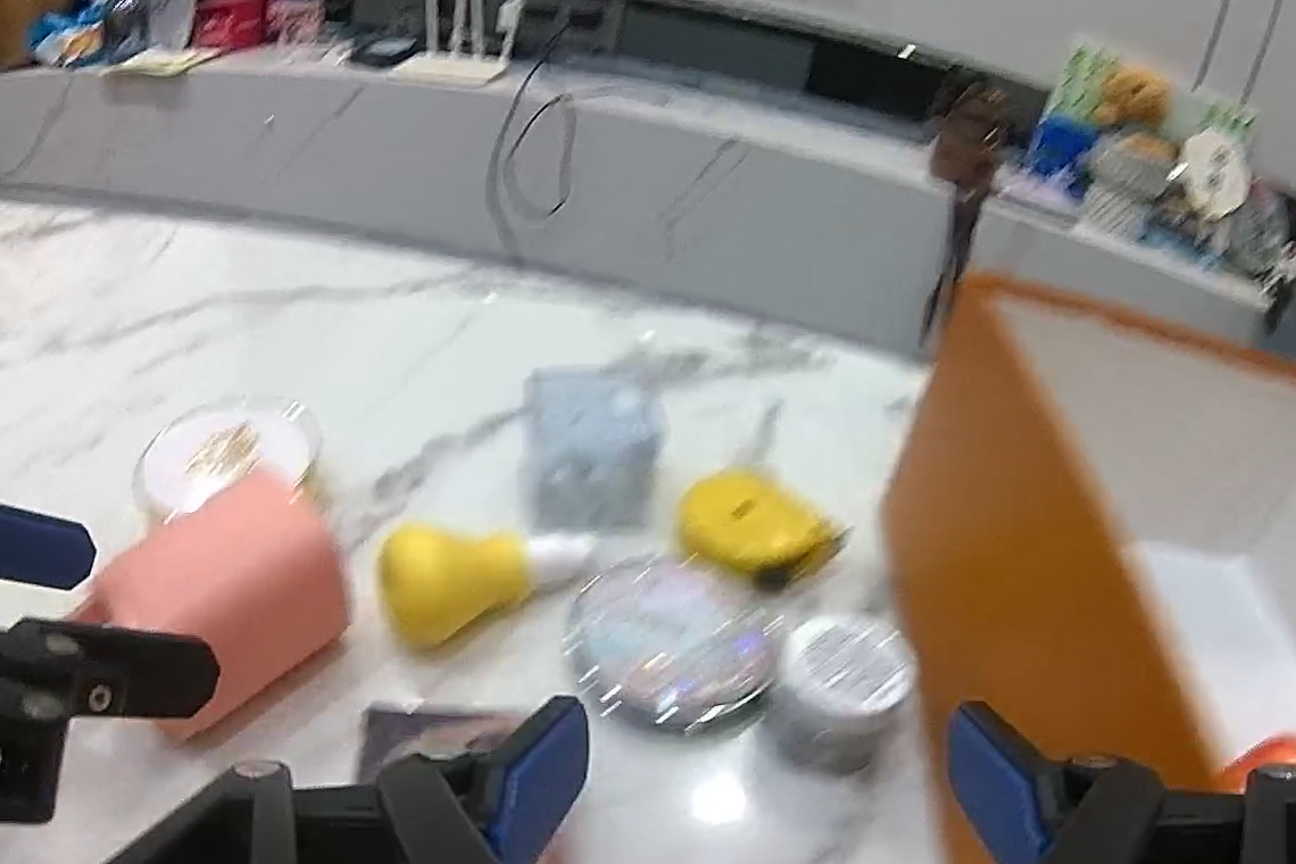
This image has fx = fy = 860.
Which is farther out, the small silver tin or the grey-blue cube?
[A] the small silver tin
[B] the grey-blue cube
[B] the grey-blue cube
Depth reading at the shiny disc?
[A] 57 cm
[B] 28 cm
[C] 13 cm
[B] 28 cm
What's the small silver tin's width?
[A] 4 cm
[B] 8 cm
[A] 4 cm
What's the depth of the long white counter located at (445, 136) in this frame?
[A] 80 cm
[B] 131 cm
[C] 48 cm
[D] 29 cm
[B] 131 cm
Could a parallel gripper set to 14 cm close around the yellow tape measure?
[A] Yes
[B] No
[A] Yes
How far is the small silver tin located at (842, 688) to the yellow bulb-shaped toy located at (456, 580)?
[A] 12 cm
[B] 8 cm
[A] 12 cm
